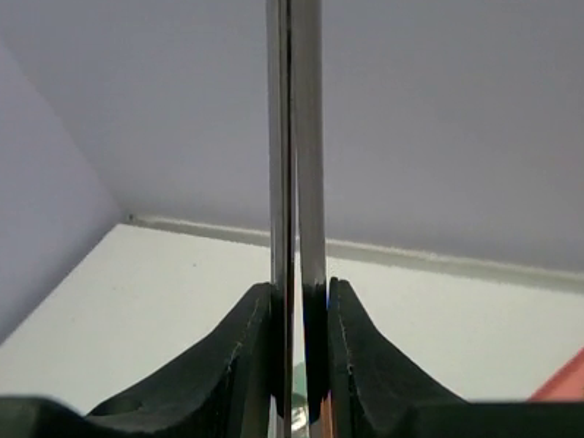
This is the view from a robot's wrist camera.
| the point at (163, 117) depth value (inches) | 33 |
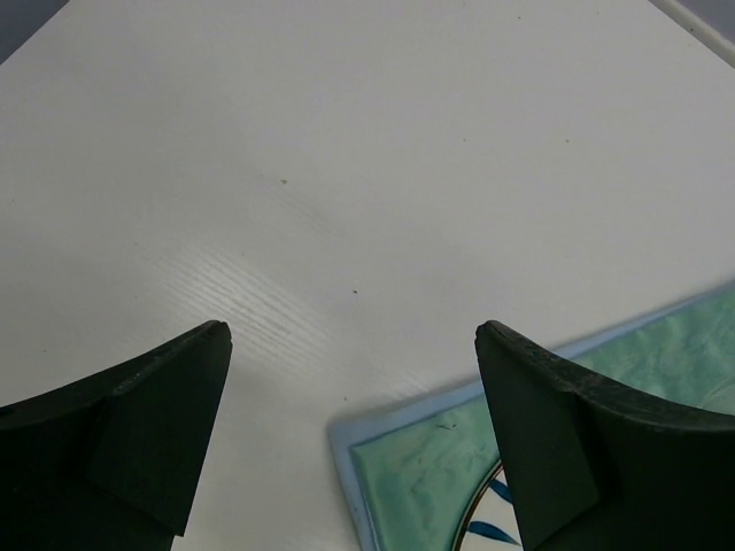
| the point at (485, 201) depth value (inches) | 13 |
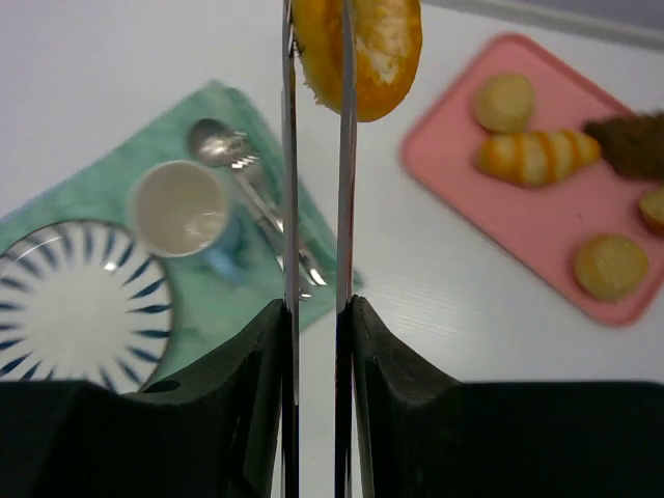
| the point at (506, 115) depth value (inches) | 17 |
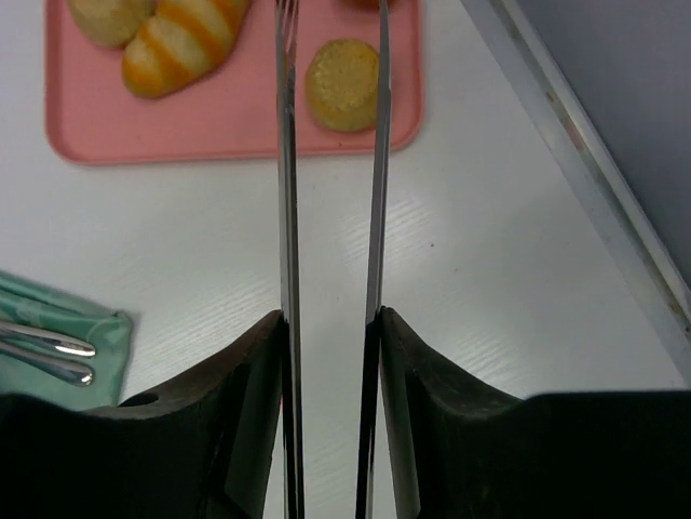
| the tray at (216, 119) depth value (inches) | 14 |
